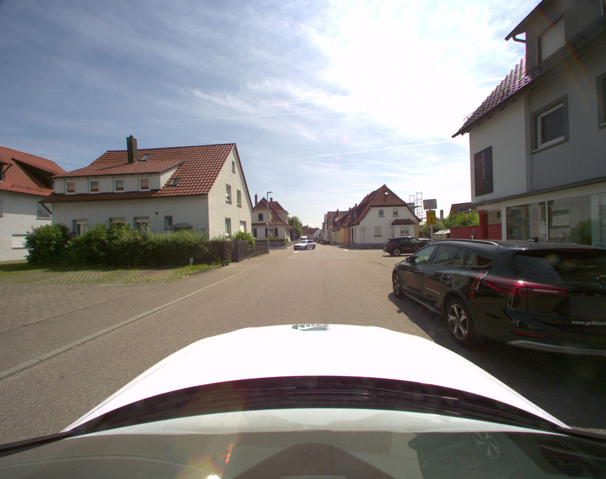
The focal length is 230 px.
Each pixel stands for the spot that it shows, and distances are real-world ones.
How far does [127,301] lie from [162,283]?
2472 mm

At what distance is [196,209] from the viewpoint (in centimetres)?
1491

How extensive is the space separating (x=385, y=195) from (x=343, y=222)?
23634 mm

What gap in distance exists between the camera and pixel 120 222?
15.5 meters

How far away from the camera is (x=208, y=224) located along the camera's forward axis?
48.9 ft

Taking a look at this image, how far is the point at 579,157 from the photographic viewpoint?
271 inches

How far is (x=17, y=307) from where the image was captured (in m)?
5.52

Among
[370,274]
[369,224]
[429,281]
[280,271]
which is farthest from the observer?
[369,224]

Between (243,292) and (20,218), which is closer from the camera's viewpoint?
(243,292)

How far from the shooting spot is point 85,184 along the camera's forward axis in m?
15.5

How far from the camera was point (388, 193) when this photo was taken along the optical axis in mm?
34140

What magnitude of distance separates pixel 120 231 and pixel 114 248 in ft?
3.44

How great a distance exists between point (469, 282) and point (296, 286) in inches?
203

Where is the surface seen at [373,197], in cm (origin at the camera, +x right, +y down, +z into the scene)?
(1064, -641, 3671)

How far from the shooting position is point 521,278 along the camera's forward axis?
251 cm

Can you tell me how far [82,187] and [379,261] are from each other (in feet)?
68.2

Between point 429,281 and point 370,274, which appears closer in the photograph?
point 429,281

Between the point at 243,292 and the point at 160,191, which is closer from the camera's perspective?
the point at 243,292

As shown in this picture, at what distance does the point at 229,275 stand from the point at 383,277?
6.42m

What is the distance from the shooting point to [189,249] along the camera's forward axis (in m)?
12.3

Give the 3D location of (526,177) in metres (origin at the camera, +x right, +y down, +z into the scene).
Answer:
(8.23, -2.25, 8.50)

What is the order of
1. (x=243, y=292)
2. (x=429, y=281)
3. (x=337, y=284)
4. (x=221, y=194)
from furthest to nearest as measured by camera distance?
(x=221, y=194) > (x=337, y=284) > (x=243, y=292) > (x=429, y=281)

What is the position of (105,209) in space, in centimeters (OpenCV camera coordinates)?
(-1365, -192, 1533)
